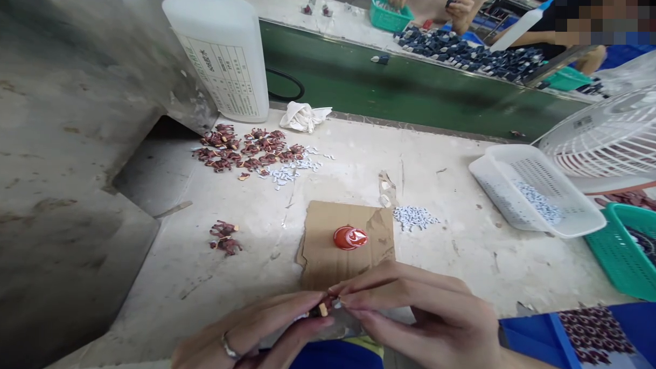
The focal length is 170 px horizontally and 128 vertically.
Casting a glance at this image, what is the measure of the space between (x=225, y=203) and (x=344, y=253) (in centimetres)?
17.5

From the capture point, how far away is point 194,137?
0.238 metres

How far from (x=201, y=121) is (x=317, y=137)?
0.555ft

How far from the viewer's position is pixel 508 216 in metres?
0.302

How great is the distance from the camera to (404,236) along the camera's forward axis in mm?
246

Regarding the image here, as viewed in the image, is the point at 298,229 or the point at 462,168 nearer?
the point at 298,229

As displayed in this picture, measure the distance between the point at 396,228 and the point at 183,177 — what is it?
308mm

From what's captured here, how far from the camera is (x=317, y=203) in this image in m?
0.238

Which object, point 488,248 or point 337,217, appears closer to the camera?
point 337,217

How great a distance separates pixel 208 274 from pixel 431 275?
0.709 ft

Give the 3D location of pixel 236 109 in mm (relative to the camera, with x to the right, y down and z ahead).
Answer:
(-132, -141, 241)

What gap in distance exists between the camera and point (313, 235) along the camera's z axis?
214 mm

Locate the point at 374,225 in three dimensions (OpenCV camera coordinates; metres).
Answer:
(0.066, 0.078, 0.239)

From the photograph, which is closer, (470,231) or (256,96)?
(256,96)

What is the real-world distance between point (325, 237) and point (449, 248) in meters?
0.192

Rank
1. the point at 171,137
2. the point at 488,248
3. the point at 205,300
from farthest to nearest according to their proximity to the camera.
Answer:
1. the point at 488,248
2. the point at 171,137
3. the point at 205,300

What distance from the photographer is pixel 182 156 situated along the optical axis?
8.82 inches

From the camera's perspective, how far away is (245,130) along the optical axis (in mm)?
262

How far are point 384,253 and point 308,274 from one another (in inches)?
4.15

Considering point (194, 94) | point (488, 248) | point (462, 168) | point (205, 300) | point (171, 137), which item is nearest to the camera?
point (205, 300)

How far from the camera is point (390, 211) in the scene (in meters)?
0.257

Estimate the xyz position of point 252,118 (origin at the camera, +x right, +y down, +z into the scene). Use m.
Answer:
(-0.119, -0.136, 0.263)

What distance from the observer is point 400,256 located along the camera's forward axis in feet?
0.757
